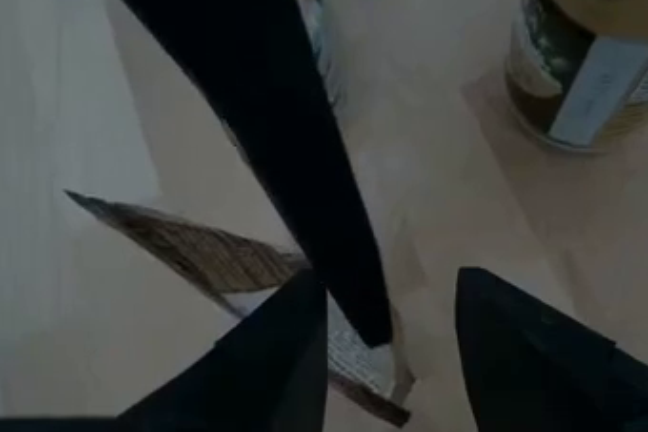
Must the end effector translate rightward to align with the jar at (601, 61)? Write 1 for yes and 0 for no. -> 1
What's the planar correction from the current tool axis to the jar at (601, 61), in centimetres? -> right 6.0; up 3.0
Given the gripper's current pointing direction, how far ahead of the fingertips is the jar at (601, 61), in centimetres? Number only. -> 6.8
